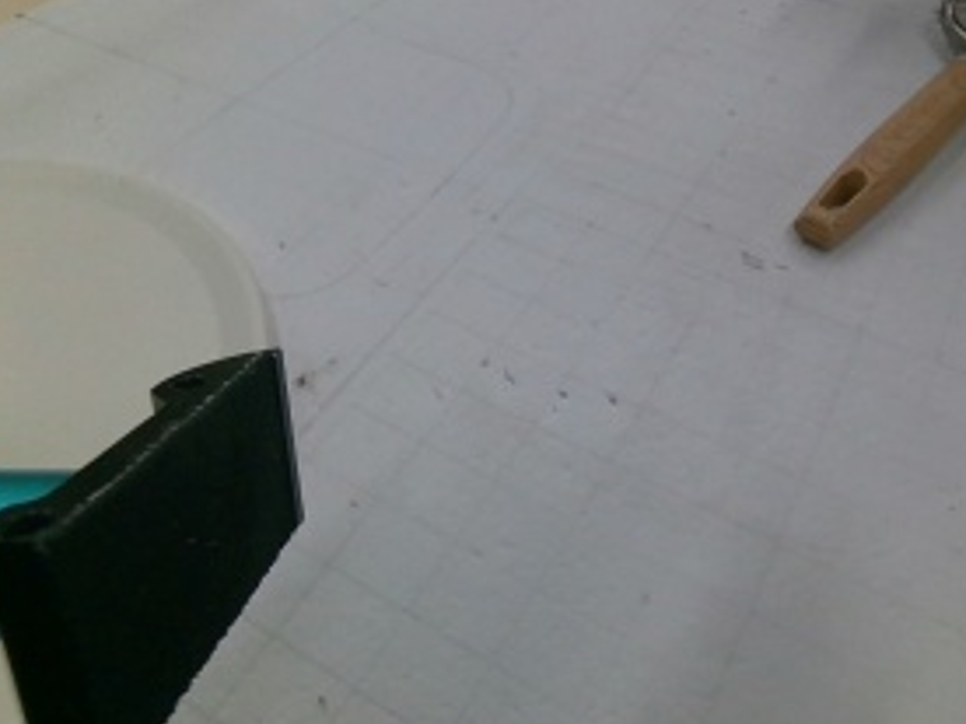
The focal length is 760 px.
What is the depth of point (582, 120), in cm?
30.8
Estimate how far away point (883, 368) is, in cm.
23.2
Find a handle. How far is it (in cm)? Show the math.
Pixel: (897, 152)
Opposite edges: (876, 131), (916, 170)
Span in the image = sqrt((916 - 876)^2 + (170 - 131)^2) = 56 px
Physical span ≈ 2.1 cm
Depth = focal length * physical span / span in the image = 760 * 2.1 / 56 = 28.5 cm
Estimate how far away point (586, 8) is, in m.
0.369
